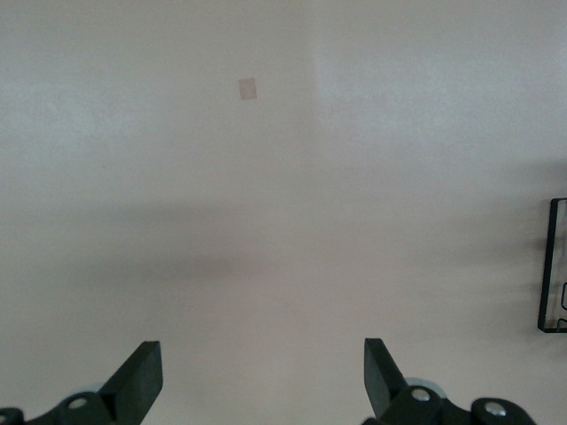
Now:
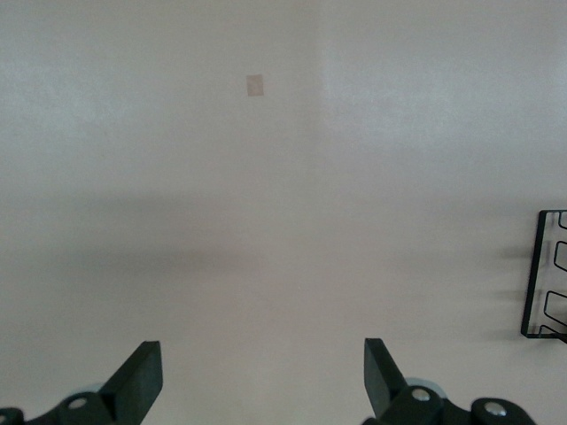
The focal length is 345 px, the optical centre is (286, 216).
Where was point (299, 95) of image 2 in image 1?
[292, 95]
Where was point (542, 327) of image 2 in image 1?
[560, 320]
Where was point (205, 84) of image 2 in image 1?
[199, 91]
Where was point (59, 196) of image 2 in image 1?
[65, 208]
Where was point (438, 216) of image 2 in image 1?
[443, 210]
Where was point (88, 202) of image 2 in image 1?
[92, 213]
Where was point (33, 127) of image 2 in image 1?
[36, 143]
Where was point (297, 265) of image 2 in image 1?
[300, 266]
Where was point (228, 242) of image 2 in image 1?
[230, 246]
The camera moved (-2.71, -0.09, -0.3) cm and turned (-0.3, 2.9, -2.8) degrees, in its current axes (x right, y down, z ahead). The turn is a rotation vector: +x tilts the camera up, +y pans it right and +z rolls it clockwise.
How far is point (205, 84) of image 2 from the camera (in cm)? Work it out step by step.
Match in image 1: (199, 91)
Lens distortion: small
Without the rotation = (199, 91) rotated by (0.3, -2.9, 2.8) degrees = (186, 83)
Disparity in x = 186 - 205 = -19 px
Pixels from centre = 186 - 286 = -100 px
Depth = (focal length × move right - pixels from centre × move ahead) / disparity = (345 × (-2.71) - (-100) × (-0.3)) / (-19) = (-934.95 - 30) / (-19) = -964.95 / (-19) = 50.8 cm
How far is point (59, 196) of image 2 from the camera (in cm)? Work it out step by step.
Match in image 1: (65, 208)
Lens distortion: small
Without the rotation = (65, 208) rotated by (0.3, -2.9, 2.8) degrees = (40, 194)
Disparity in x = 40 - 59 = -19 px
Pixels from centre = 40 - 286 = -246 px
Depth = (focal length × move right - pixels from centre × move ahead) / disparity = (345 × (-2.71) - (-246) × (-0.3)) / (-19) = (-934.95 - 73.8) / (-19) = -1008.75 / (-19) = 53.1 cm
